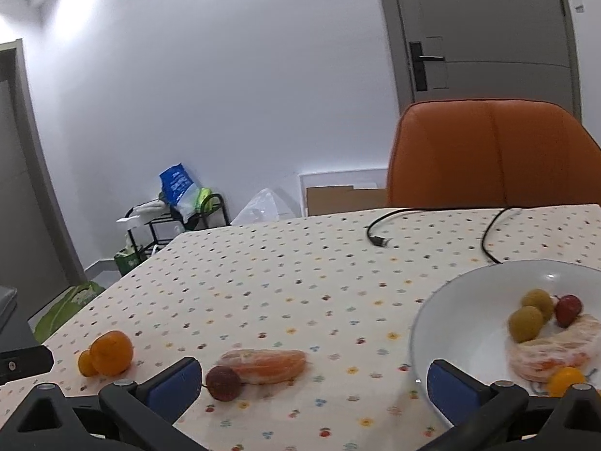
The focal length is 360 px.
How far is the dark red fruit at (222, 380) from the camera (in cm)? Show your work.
Actual span ≈ 2.7 cm
Edge pixels: (215, 366), (232, 400)
Span in pixels = sqrt((232 - 215)^2 + (400 - 366)^2) = 38 px
Distance from the camera = focal length * actual span / span in pixels = 360 * 2.7 / 38 = 25.6 cm
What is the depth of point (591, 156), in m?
0.50
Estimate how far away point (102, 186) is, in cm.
216.7
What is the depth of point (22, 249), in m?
1.98
